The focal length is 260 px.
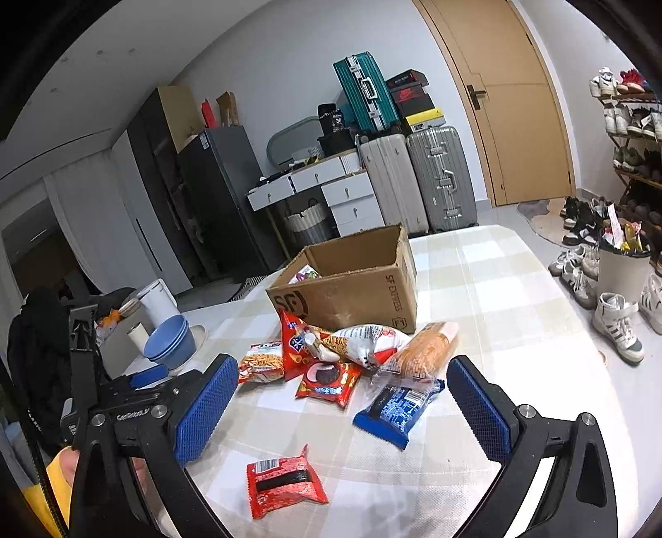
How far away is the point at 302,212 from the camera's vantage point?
200.5cm

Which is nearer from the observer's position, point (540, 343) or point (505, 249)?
point (540, 343)

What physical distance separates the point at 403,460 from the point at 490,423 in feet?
0.626

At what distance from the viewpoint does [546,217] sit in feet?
4.852

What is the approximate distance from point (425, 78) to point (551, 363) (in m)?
2.168

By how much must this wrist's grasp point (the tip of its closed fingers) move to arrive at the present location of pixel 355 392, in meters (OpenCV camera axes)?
(0.014, 0.099, 0.175)

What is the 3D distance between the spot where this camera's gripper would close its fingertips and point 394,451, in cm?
17.0

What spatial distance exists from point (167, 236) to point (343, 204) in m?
2.411

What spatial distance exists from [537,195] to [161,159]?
157.53 inches

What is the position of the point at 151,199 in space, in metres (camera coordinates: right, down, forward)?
(-2.459, -1.121, 2.417)

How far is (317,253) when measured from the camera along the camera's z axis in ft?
1.706

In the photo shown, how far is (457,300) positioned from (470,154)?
2.079 metres

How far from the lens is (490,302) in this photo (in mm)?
349

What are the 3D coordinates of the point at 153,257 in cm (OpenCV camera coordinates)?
(-273.7, -42.1, 289.1)

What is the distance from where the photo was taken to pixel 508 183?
183.4 cm

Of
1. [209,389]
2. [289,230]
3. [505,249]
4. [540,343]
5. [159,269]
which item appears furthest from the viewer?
[159,269]

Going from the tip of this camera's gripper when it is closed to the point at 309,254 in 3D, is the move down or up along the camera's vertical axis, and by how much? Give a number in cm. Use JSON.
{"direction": "up", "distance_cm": 10.4}

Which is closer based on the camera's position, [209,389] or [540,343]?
[209,389]

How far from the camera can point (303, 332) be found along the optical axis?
33.9 centimetres

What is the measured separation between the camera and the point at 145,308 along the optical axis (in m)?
0.920

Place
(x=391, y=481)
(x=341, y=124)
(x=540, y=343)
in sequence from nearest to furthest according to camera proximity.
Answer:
1. (x=391, y=481)
2. (x=540, y=343)
3. (x=341, y=124)

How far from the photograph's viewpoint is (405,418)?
0.736 ft

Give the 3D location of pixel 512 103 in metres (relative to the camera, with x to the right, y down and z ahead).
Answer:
(1.493, -1.618, 1.416)

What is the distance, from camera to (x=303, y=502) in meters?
0.191

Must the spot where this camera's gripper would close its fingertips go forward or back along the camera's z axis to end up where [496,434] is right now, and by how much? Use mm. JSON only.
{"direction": "back", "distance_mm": 67}

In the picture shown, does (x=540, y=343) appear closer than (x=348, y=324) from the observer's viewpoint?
Yes
